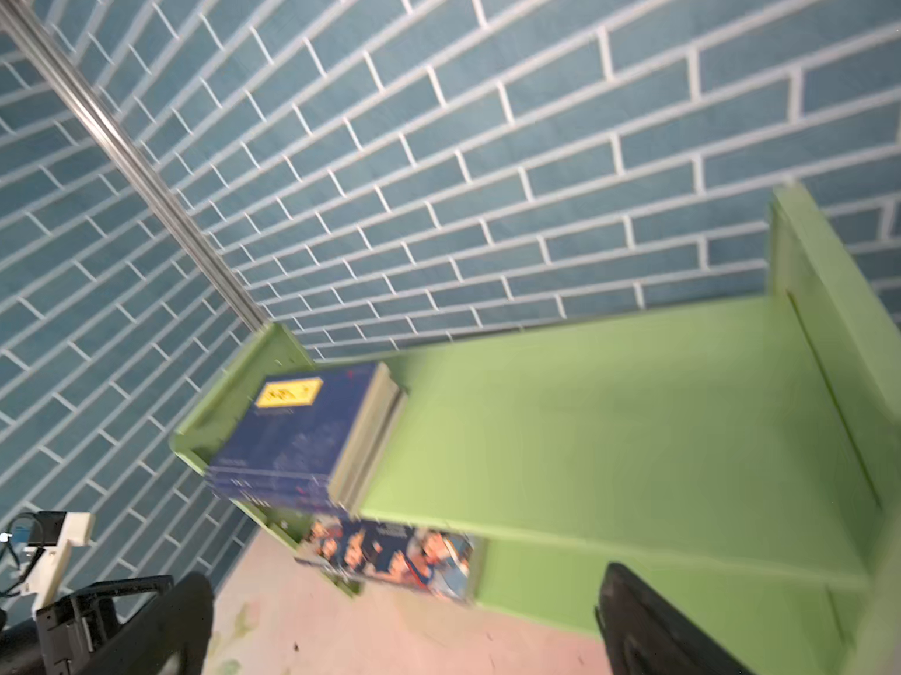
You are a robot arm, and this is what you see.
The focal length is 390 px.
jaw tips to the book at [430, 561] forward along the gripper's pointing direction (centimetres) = 21.7
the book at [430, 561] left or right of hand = right
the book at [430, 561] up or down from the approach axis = down
